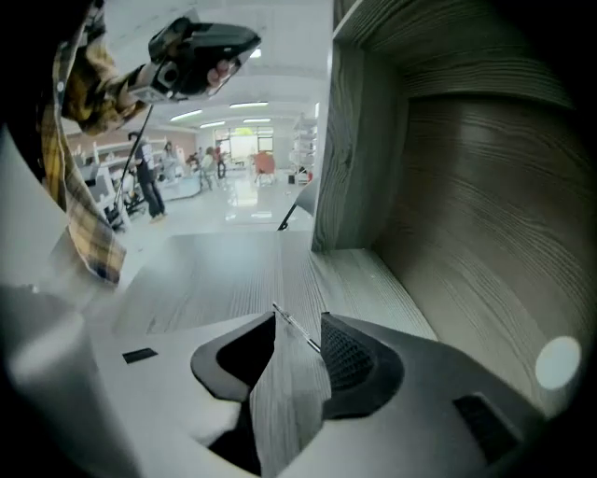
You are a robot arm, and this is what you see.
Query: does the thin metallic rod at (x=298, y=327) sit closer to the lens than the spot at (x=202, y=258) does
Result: Yes.
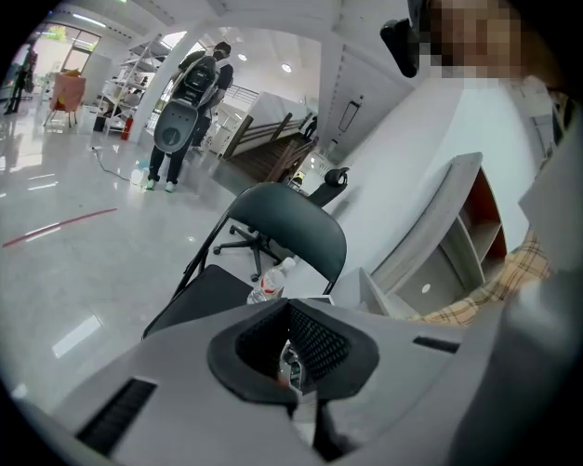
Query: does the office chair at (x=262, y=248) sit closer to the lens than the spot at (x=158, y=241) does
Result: No.
